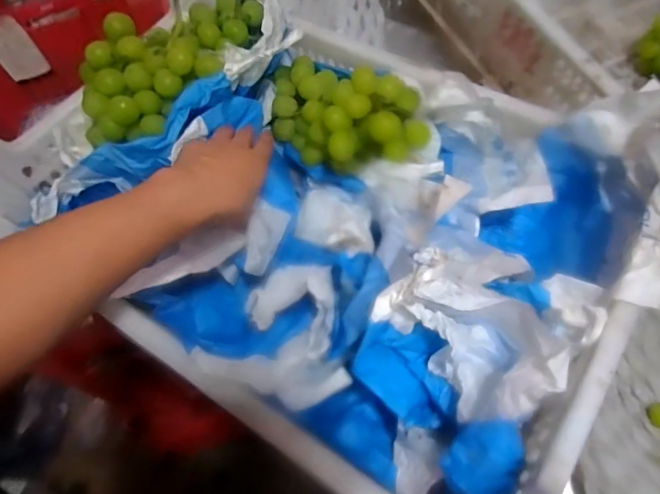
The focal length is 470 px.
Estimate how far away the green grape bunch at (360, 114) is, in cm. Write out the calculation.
Edge pixels: (271, 105), (431, 133)
Real size ≈ 17.7 cm
Size in pixels = √((431 - 271)² + (133 - 105)²) = 162 px
Distance from the camera = focal length · real size / size in pixels = 470 · 17.7 / 162 = 51.4 cm
